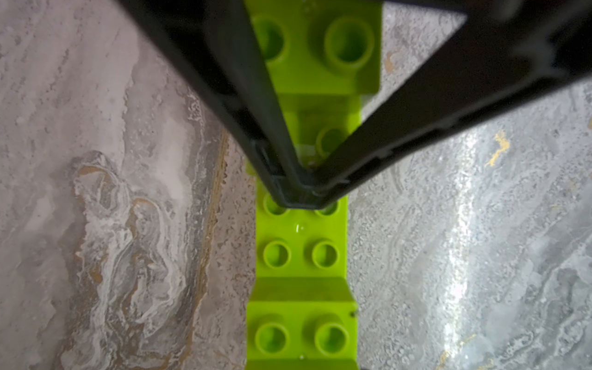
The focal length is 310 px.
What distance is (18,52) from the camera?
14.7cm

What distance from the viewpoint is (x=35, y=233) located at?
0.145 metres

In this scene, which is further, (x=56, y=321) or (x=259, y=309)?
(x=56, y=321)

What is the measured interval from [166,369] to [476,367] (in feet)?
0.487

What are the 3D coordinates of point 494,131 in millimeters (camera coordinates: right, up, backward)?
(93, 23, -146)

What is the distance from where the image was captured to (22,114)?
0.479 feet

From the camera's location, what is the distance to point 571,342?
14.3cm

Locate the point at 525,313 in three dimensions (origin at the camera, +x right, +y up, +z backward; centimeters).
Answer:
(11.1, -5.8, -14.4)

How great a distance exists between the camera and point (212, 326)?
0.144m

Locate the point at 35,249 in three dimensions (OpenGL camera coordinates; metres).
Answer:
(-0.120, -0.028, -0.145)

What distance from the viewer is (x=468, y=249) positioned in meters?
0.144

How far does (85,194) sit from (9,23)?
78mm

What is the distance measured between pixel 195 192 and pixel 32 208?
0.074 meters

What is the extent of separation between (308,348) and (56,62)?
15.8 centimetres

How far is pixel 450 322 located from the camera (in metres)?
0.144

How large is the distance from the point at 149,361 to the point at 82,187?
8.2cm

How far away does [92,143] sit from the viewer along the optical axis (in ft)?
0.478

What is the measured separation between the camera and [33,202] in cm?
14.5

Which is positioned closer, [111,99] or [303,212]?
[303,212]

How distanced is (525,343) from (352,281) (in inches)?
3.53

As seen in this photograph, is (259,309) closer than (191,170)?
Yes
